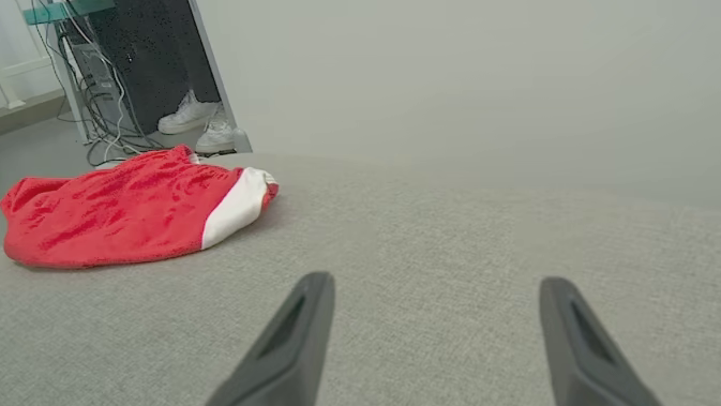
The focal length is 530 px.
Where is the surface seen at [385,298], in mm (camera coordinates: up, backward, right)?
(-53, -288, 13)

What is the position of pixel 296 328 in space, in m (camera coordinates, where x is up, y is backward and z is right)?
(-0.022, -0.092, -0.011)

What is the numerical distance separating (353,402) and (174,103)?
2.08 meters

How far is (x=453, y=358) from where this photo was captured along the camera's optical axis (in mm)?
233

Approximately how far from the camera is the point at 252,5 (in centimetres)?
96.4

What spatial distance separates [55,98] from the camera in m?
2.88

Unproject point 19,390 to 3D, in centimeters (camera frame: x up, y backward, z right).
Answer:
(-10.1, -29.5, -18.2)

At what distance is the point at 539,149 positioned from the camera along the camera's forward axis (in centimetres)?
69.4

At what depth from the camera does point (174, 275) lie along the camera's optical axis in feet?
1.20

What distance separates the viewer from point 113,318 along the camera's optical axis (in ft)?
1.10

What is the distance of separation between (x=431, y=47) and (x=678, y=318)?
59.2 cm

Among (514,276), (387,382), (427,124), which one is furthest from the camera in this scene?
(427,124)

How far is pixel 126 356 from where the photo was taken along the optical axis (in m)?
0.30

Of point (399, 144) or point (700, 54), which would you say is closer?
point (700, 54)

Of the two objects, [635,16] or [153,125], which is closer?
[635,16]

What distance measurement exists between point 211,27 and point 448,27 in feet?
1.76

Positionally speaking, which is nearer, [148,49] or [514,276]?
[514,276]

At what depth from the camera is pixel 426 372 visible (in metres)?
0.23

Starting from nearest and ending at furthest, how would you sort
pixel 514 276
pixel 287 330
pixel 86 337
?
pixel 287 330
pixel 514 276
pixel 86 337

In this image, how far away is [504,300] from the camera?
0.26 metres

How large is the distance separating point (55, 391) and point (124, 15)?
6.090ft

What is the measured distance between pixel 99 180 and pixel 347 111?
1.639 feet

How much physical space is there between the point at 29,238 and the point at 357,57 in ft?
1.78
